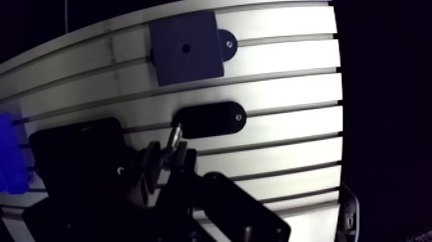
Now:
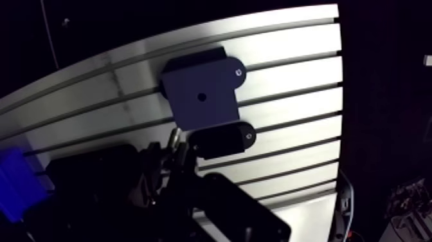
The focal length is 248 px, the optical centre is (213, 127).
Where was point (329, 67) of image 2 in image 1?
[325, 49]
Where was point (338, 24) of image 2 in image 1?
[332, 7]
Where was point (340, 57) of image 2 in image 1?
[336, 40]
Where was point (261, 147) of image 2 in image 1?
[253, 135]
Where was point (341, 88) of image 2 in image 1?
[339, 74]
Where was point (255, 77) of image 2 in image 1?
[247, 53]
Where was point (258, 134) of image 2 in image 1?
[249, 118]
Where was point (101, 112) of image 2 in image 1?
[93, 79]
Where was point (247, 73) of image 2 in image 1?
[239, 48]
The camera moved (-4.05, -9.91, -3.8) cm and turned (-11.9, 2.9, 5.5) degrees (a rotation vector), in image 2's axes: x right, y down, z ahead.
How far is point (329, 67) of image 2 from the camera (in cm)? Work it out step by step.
Same point in image 1: (325, 49)
Lens distortion: too large to triangulate
Depth by eye ≈ 32.8 cm
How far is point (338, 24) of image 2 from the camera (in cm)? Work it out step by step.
Same point in image 1: (332, 7)
Lens distortion: too large to triangulate
Depth by eye ≈ 29.6 cm
